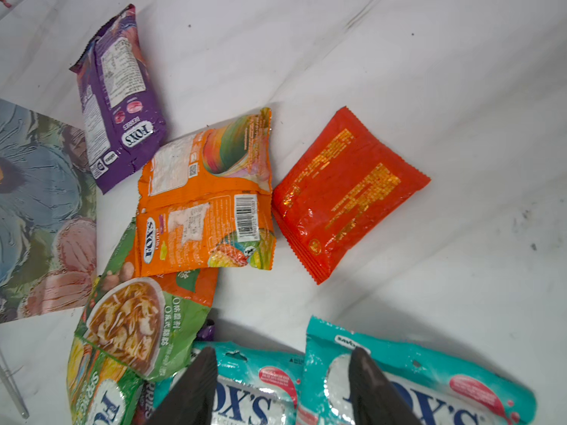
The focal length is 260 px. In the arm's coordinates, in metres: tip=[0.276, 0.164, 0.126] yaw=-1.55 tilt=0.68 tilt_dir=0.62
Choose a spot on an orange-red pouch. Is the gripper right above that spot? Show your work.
Orange-red pouch: at (349, 181)
Spot straight below the gripper: (340, 295)
Gap right in the image ≈ 0.012 m
Gap up in the image ≈ 0.082 m
Image right, in the arm's axes = (cos(yaw), sin(yaw)) = (cos(-1.55), sin(-1.55)) = (0.021, -1.000)
Image up, in the arm's axes = (-sin(yaw), cos(yaw)) = (1.000, 0.021)
Move = gap right × image right + gap up × image up = 0.012 × (0.021, -1.000) + 0.082 × (1.000, 0.021) = (0.082, -0.010) m
Goal = tip + move = (0.276, 0.164) + (0.082, -0.010) = (0.358, 0.154) m
Length of the move = √(0.082² + (-0.010)²) = 0.083 m
Lined up (within 0.02 m)? 0.083 ≥ 0.02, so no
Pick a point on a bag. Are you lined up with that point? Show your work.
Bag: at (476, 411)
Spot straight below the gripper: (340, 295)
Gap right in the image ≈ 0.081 m
Gap up in the image ≈ -0.052 m
Image right, in the arm's axes = (cos(yaw), sin(yaw)) = (cos(-1.55), sin(-1.55)) = (0.021, -1.000)
Image up, in the arm's axes = (-sin(yaw), cos(yaw)) = (1.000, 0.021)
Move = gap right × image right + gap up × image up = 0.081 × (0.021, -1.000) + (-0.052) × (1.000, 0.021) = (-0.050, -0.082) m
Goal = tip + move = (0.276, 0.164) + (-0.050, -0.082) = (0.226, 0.082) m
Length of the move = √((-0.050)² + (-0.082)²) = 0.096 m
Lined up (within 0.02 m)? 0.096 ≥ 0.02, so no
